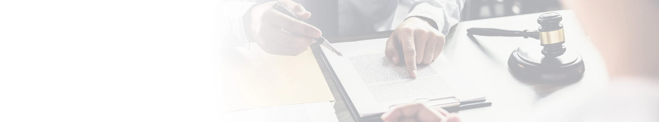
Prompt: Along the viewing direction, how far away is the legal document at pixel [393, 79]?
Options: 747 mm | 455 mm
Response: 747 mm

